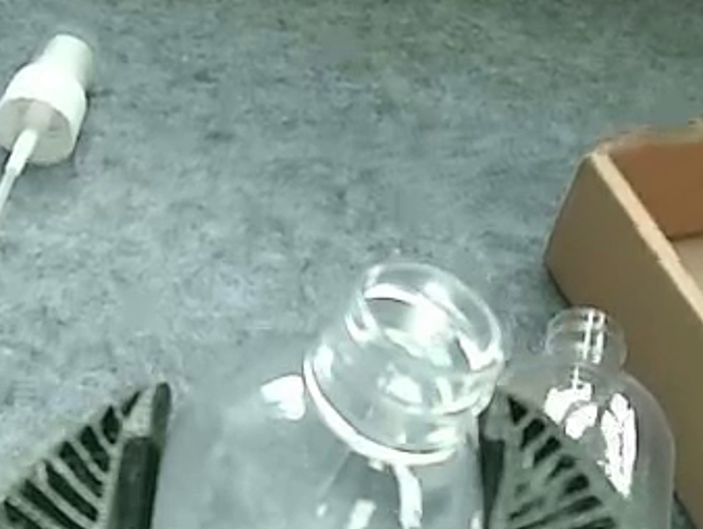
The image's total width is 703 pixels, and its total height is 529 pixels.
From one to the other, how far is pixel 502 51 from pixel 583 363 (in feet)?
0.501

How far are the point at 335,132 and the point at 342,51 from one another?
41 mm

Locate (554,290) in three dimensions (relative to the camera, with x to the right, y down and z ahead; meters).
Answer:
(0.056, 0.007, 0.264)

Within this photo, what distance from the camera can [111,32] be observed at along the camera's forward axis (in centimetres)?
30.3

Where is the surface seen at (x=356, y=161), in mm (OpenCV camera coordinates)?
(2, -31, 284)

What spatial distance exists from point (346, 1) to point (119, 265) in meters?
0.147

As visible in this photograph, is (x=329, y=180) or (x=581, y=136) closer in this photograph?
(x=329, y=180)

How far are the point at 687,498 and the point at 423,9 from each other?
0.194 metres

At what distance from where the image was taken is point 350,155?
0.936 ft

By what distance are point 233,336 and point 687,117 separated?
0.183m

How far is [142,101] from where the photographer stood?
0.934 ft

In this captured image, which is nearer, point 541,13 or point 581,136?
point 581,136

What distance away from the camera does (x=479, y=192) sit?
0.284 meters

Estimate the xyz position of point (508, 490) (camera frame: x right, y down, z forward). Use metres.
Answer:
(0.017, 0.025, 0.108)

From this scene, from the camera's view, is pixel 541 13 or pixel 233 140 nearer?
pixel 233 140

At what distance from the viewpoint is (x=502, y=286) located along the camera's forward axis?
10.29 inches

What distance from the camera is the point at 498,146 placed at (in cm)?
29.9

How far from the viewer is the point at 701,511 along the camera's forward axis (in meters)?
0.221

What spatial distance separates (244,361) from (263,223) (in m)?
0.046

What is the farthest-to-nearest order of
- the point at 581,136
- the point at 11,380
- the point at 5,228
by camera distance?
the point at 581,136 > the point at 5,228 > the point at 11,380

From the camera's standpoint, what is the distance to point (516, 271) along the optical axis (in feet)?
0.873

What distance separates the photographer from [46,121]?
250 millimetres

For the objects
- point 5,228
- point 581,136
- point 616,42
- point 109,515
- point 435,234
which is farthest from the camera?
point 616,42
